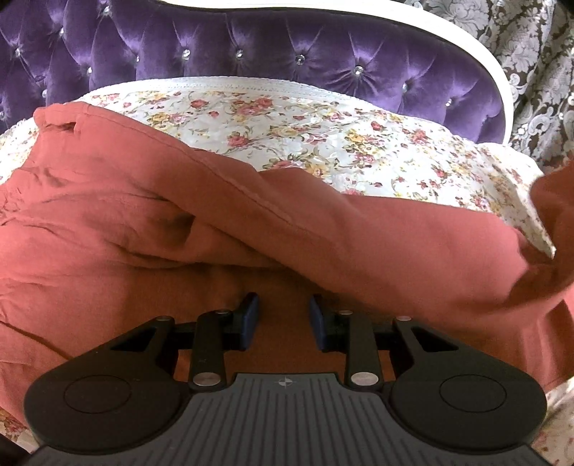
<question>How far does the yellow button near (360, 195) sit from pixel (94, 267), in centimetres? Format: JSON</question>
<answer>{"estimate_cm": null}</answer>
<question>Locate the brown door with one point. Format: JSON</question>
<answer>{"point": null}</answer>
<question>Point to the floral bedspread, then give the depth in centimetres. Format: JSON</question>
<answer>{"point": [323, 140], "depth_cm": 28.1}</answer>
